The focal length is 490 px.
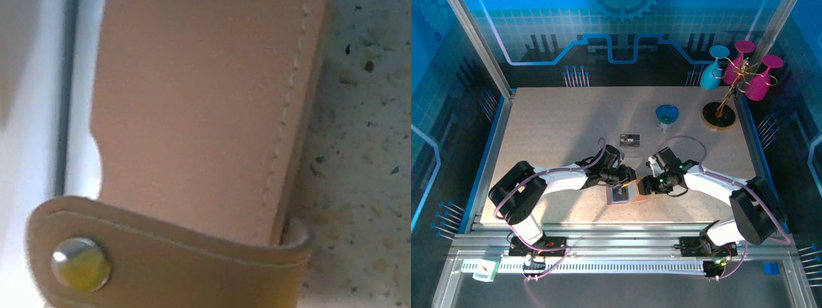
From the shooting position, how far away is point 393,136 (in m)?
0.100

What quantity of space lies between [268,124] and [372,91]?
26 mm

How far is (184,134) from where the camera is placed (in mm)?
101

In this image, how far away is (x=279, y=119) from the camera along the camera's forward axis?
0.293 feet

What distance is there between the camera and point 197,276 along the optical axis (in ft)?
0.250

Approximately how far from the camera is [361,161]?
0.104 metres

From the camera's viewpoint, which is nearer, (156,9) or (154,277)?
(154,277)

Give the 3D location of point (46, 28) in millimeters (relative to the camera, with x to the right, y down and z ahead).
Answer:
(-37, -30, 118)

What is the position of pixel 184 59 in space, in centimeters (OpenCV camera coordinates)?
(-0.4, -1.9, 9.9)

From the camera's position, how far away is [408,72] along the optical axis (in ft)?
0.316

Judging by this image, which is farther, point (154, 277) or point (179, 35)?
point (179, 35)

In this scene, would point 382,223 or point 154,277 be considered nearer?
point 154,277

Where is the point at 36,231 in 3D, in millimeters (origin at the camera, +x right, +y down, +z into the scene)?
(-28, 13, 81)

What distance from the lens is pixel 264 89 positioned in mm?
90

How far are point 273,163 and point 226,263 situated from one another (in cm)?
2.4

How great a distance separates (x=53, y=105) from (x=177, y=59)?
1.59 inches

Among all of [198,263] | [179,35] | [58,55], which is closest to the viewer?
[198,263]

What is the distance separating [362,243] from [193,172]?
0.134ft

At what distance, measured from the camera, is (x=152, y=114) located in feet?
0.347

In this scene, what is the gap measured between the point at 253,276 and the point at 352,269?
4.3cm

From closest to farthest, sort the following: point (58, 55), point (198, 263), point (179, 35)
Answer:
point (198, 263)
point (179, 35)
point (58, 55)

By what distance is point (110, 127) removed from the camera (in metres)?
0.114
